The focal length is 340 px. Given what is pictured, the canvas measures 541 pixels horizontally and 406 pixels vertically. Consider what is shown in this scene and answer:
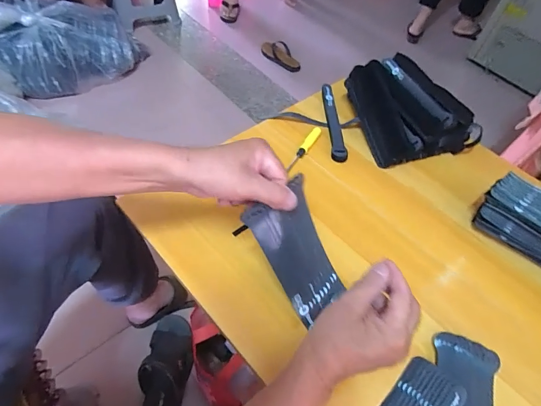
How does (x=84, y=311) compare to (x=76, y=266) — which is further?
(x=84, y=311)

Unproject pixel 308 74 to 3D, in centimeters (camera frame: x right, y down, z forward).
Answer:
(20.9, -70.4, 188.9)

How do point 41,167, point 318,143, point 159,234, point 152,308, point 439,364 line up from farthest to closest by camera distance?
point 152,308
point 318,143
point 159,234
point 439,364
point 41,167

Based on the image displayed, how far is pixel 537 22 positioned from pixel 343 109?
1.48 metres

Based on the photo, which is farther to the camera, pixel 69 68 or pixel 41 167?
pixel 69 68

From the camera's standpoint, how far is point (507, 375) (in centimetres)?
41.9

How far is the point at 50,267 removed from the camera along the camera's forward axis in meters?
0.48

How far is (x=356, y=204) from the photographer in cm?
56.9

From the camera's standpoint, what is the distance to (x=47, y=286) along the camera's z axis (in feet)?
1.56

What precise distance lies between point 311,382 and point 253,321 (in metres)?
0.14

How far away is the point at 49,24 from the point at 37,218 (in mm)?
1146

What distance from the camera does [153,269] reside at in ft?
2.54

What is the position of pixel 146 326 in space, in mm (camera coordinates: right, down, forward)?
(-316, 316, 880)

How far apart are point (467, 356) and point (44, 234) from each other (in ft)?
1.85

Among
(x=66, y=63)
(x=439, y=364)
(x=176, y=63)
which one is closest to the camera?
(x=439, y=364)

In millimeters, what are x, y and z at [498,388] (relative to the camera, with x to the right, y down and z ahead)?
(272, 221, 411)

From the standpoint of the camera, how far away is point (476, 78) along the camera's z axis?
1.77 meters

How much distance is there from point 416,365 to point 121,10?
1887 millimetres

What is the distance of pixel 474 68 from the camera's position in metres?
1.76

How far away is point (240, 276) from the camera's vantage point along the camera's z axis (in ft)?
1.51

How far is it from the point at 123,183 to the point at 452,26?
7.485 ft

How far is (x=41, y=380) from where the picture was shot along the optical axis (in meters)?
0.54

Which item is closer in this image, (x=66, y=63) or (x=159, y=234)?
(x=159, y=234)
